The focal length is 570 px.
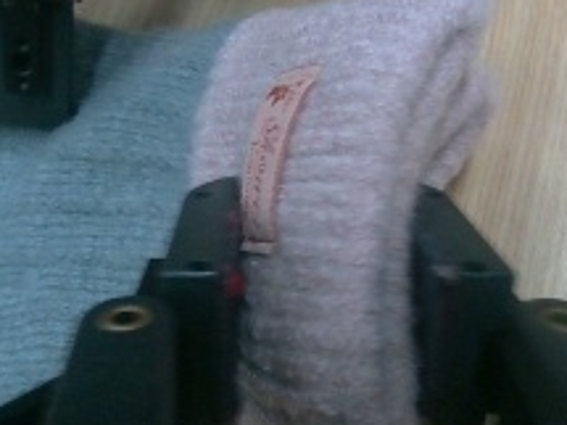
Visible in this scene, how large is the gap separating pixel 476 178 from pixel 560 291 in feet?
0.090

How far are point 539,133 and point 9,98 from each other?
12.7 cm

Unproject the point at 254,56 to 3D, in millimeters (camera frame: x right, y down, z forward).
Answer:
(-6, -32, 119)

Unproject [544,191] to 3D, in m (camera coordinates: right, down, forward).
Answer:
(0.052, -0.004, 0.117)

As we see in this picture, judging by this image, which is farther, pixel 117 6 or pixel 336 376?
pixel 117 6

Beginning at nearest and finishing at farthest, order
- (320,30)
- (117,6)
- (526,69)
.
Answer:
(320,30)
(526,69)
(117,6)

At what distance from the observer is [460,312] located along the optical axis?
0.073 m

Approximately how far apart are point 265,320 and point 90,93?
10.1 cm

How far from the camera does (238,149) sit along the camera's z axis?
0.110 m

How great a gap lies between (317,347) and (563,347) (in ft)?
0.108

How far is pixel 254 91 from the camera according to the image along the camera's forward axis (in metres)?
0.113

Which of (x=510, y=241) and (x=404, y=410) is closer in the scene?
(x=404, y=410)

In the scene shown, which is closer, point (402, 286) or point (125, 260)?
point (402, 286)

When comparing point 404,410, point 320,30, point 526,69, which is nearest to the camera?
point 404,410

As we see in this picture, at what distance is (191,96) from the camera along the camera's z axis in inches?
5.43

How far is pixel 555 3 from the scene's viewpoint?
0.132m

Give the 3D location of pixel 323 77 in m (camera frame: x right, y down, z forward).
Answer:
(0.007, -0.023, 0.098)

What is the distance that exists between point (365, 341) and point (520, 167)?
6.1 centimetres

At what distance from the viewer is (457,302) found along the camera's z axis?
0.073m

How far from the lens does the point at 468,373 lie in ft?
0.246

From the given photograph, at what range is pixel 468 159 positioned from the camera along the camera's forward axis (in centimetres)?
12.1

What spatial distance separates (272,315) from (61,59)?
0.310ft

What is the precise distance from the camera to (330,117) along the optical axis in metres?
0.093
